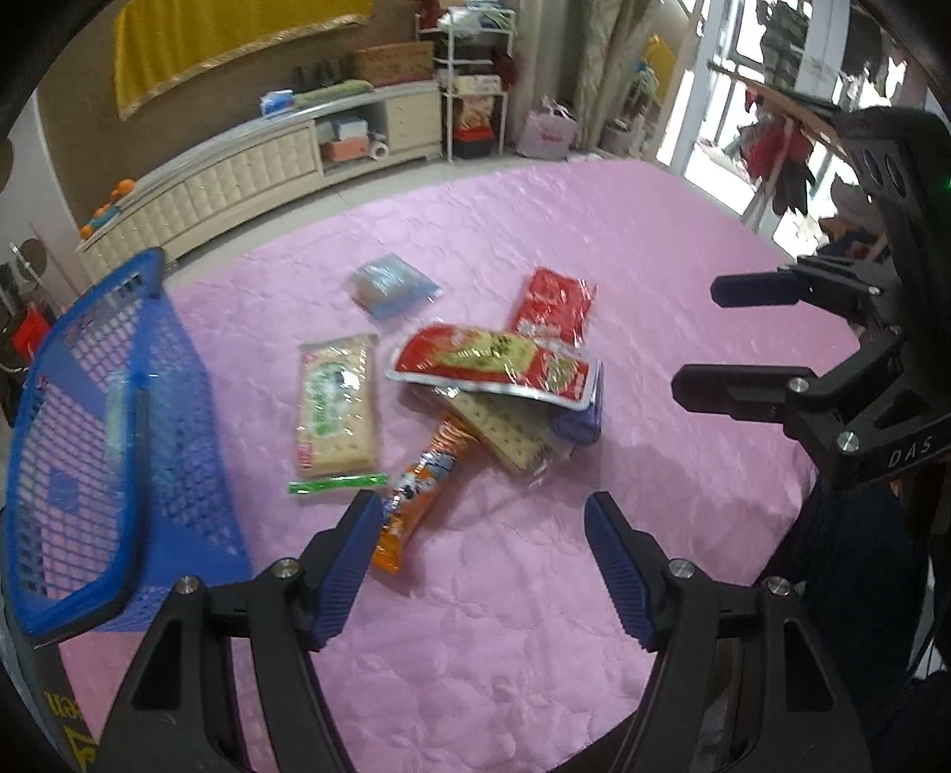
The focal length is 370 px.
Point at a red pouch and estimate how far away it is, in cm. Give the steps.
Position in the image: (553, 303)
Edges: (520, 297), (588, 313)
Span in the image = sqrt((588 - 520)^2 + (313 - 297)^2) = 70 px
True span ≈ 6.1 cm
Distance from the camera = focal length * true span / span in the image = 370 * 6.1 / 70 = 32.2 cm
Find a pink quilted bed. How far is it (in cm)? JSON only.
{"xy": [595, 250], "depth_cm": 37.6}
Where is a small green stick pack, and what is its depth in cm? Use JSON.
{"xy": [336, 484], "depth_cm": 21.2}
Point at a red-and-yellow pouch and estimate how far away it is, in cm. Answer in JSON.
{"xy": [500, 363], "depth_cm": 22.6}
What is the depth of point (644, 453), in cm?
24.1
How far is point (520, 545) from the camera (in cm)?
20.6
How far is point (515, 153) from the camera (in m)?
1.572
